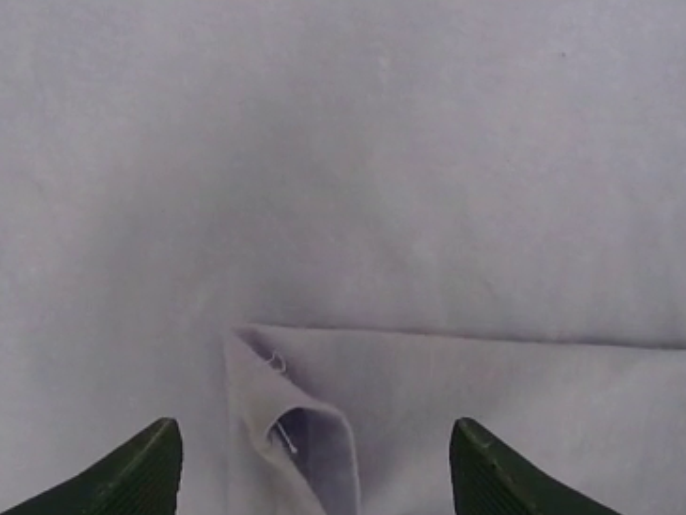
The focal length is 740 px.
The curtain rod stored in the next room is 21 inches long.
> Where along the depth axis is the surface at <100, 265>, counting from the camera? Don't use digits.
nineteen centimetres
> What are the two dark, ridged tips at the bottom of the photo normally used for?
Gripping and picking things up
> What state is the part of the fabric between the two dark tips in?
Curled and folded over
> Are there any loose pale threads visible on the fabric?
Yes, a few loose pale threads are visible.
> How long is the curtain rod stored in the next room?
21 inches
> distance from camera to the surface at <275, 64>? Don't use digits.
nineteen centimetres
